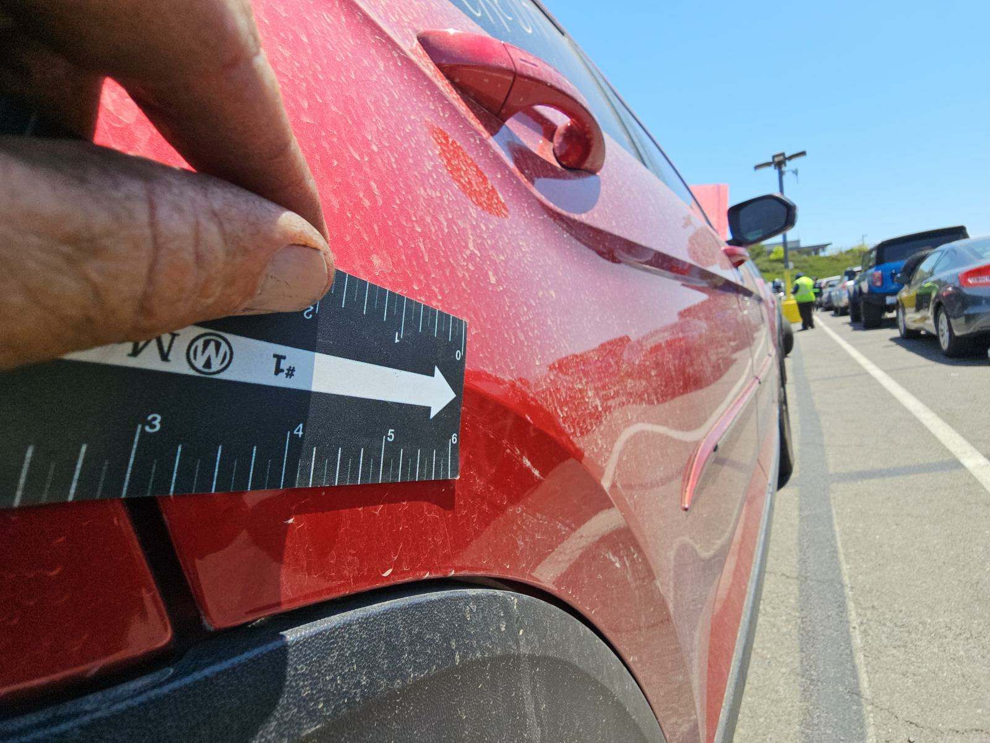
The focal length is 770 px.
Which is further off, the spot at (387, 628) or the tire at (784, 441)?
The tire at (784, 441)

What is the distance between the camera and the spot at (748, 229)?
13.8 feet

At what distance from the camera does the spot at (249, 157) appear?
3.7 feet

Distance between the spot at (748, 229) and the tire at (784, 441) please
4.1 feet

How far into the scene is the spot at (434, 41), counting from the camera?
5.1 feet

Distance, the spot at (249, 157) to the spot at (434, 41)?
2.0 feet

